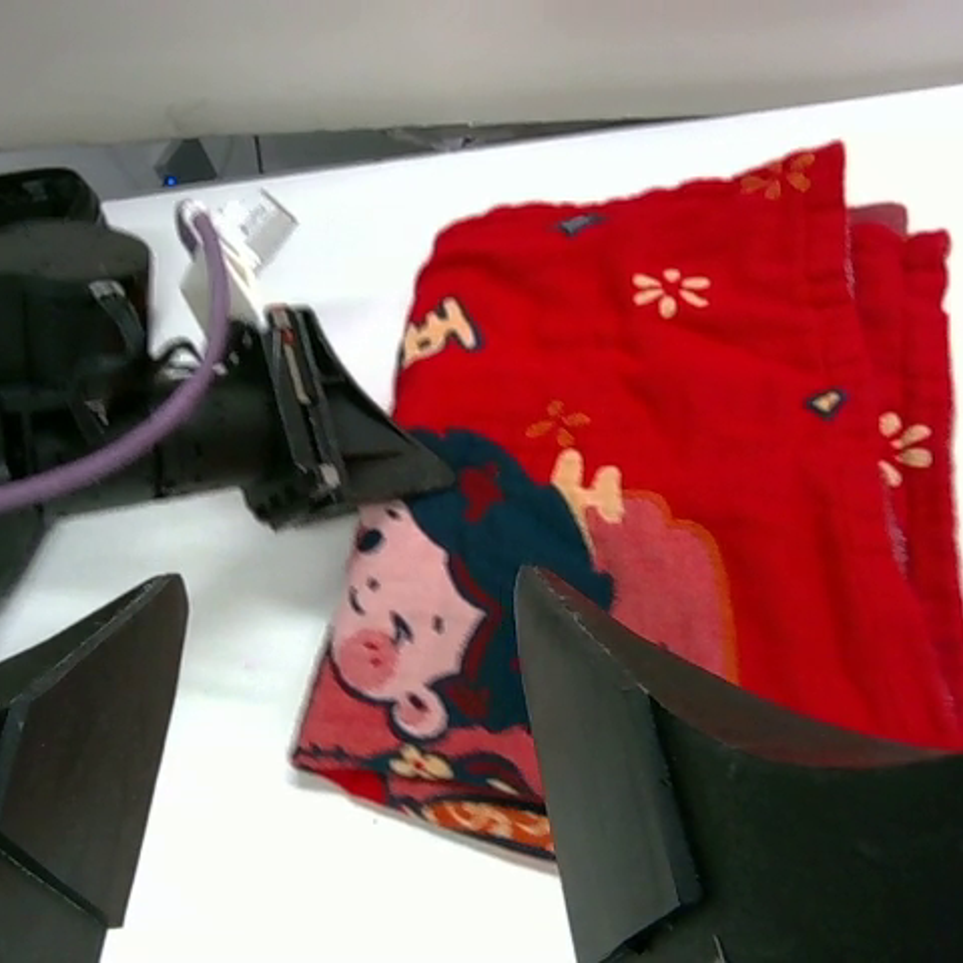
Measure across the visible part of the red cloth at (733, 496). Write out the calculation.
Physical size ≈ 26.3 cm
Edge pixels: (362, 518), (949, 484)
Size in pixels = √((949 − 362)² + (518 − 484)²) = 588 px
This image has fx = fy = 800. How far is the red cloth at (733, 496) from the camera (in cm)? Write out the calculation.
Distance from the camera = focal length × physical size / size in pixels = 800 × 26.3 / 588 = 35.8 cm
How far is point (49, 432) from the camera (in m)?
0.306
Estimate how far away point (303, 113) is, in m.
0.698
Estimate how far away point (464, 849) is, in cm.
33.8
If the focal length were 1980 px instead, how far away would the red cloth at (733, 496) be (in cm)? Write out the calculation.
Distance from the camera = focal length × physical size / size in pixels = 1980 × 26.3 / 588 = 88.6 cm
